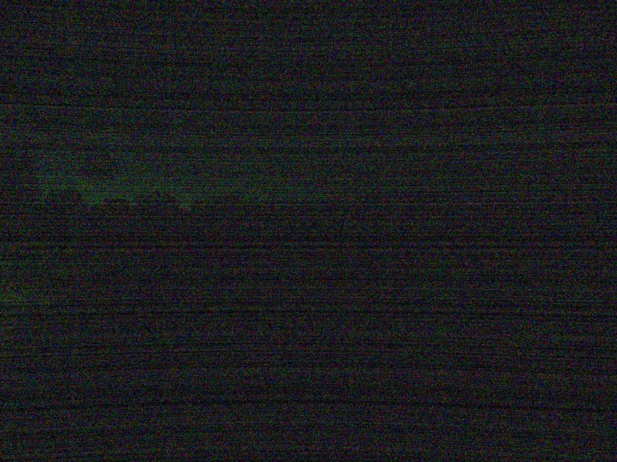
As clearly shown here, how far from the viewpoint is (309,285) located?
13.4 m

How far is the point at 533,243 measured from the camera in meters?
46.7

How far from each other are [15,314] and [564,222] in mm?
48471

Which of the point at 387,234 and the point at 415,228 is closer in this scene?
the point at 415,228

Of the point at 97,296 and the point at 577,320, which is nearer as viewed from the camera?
the point at 577,320

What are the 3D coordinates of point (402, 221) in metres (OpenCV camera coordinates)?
(15.95, -1.47, 65.82)

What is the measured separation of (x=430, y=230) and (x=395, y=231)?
555 centimetres

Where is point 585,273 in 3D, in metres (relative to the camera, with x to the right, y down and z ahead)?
(10.80, 1.61, 15.41)

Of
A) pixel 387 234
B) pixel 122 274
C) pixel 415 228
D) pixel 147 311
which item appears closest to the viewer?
pixel 147 311

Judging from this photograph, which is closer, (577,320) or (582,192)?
(577,320)

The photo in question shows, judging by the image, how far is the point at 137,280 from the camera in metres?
14.8

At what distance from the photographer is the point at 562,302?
10.0 metres

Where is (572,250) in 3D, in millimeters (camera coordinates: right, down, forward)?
(22693, 1652, 33980)

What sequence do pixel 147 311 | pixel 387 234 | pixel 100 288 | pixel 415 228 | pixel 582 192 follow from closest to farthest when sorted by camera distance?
pixel 147 311 < pixel 100 288 < pixel 582 192 < pixel 415 228 < pixel 387 234

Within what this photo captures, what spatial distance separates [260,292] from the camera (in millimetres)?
11787

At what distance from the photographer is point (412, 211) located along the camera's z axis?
2580 inches

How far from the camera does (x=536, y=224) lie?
1843 inches

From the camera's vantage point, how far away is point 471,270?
18331 mm

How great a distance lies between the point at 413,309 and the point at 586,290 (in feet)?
22.9

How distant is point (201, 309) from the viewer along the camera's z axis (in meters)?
7.86

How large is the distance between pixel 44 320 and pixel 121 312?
1.39m

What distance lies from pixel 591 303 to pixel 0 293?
1613 centimetres

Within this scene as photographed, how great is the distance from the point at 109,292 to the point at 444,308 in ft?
28.8
